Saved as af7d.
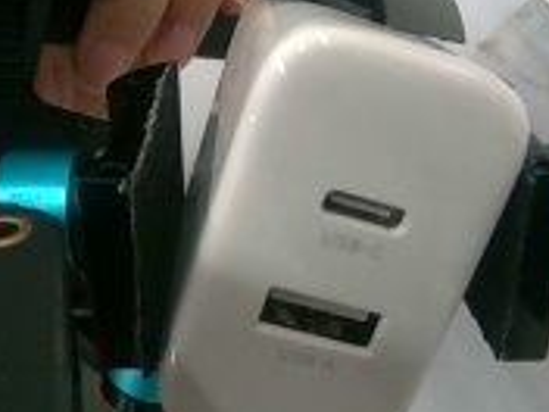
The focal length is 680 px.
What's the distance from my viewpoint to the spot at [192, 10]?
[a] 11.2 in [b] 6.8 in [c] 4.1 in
b

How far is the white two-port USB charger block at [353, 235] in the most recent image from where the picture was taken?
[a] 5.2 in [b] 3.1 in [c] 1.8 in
b

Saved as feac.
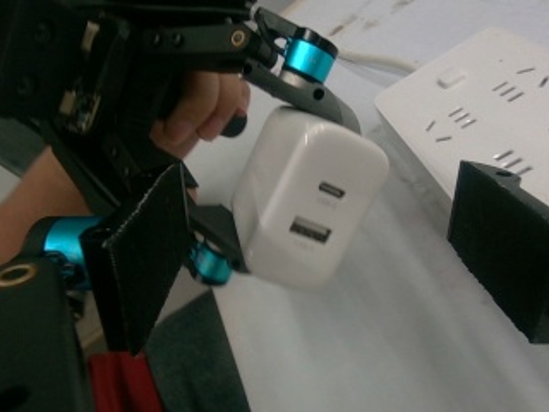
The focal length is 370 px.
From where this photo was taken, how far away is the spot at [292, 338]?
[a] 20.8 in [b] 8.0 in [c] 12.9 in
b

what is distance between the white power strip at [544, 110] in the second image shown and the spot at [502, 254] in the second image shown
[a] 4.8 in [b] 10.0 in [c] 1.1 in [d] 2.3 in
a

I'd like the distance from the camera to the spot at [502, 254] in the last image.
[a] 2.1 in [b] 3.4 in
b

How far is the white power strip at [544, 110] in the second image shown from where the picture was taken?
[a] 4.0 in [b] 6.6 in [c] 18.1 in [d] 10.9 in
b

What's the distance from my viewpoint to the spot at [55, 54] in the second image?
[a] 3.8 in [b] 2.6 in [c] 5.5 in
c

